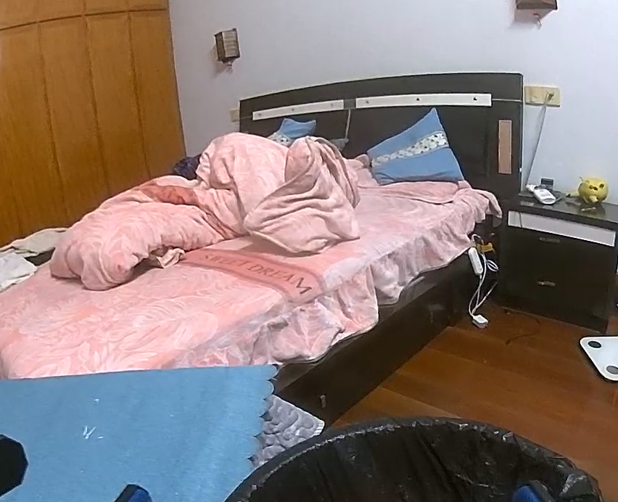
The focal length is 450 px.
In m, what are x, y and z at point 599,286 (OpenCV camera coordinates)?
(1.118, 0.079, 1.467)

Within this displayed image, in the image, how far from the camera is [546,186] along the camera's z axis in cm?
184.5

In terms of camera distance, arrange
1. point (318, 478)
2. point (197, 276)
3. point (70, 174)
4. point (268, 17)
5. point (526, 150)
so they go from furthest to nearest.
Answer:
point (70, 174) > point (268, 17) > point (526, 150) > point (197, 276) > point (318, 478)

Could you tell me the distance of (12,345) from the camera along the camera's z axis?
916 mm

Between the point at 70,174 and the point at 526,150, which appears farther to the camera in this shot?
the point at 70,174

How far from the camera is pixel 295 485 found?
39.1 cm

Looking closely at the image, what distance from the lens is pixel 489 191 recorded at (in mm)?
2004

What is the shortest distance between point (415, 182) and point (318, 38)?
4.079 feet

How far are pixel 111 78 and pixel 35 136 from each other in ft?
2.50

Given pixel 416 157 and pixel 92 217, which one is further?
pixel 416 157

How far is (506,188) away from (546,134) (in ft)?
1.09

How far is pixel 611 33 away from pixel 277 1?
6.642 feet

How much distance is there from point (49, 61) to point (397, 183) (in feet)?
8.90

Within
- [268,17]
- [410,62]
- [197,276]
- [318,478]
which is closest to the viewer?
[318,478]

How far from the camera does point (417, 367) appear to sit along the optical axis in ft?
4.69

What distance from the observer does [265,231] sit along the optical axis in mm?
1246

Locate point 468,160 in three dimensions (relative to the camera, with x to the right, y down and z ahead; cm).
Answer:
(75.6, -46.7, 204.9)

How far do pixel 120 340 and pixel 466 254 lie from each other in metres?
1.27

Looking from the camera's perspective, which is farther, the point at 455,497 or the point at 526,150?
the point at 526,150

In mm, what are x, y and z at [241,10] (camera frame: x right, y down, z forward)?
(-493, -1796, 2912)

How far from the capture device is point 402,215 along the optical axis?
1.60 metres

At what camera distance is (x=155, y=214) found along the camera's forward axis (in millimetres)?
1297

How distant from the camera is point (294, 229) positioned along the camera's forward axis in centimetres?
124.2
